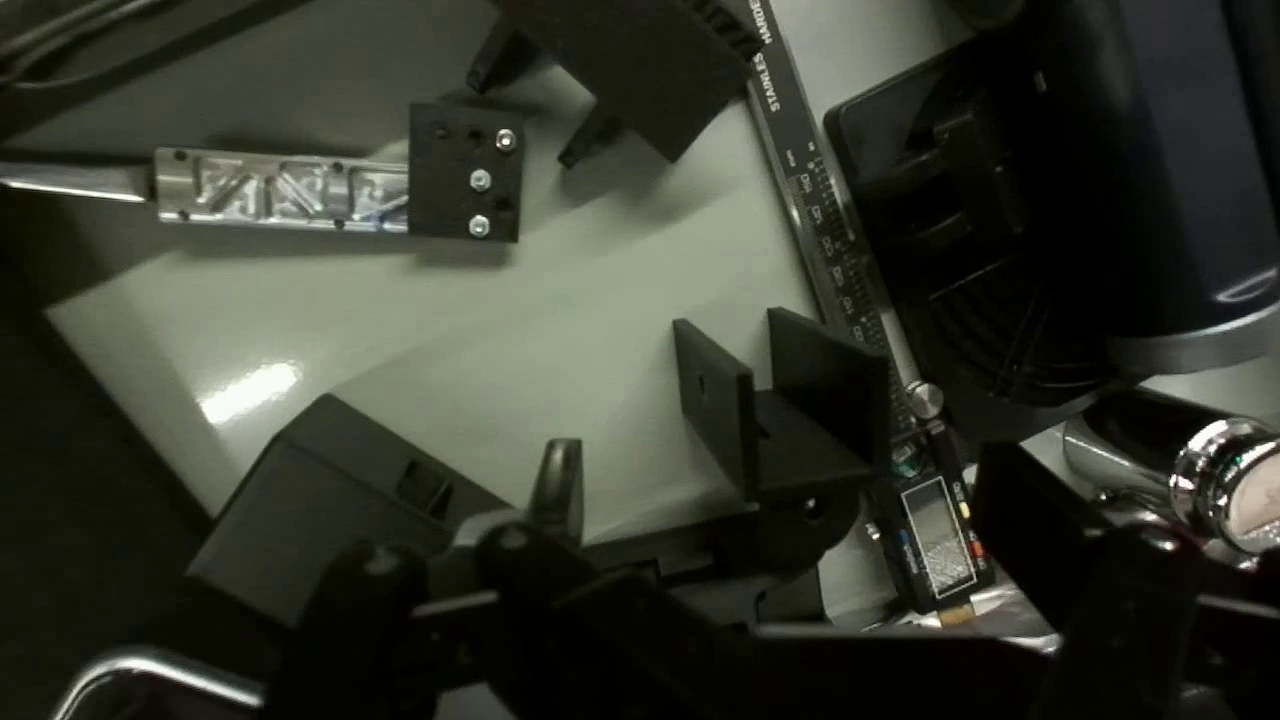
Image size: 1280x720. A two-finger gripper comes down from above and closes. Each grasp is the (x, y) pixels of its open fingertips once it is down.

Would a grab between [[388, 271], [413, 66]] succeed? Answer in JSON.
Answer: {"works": true}

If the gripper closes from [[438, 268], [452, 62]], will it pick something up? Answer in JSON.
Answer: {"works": false, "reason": "blocked"}

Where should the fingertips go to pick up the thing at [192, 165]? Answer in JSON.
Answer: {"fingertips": [[354, 118], [355, 270]]}

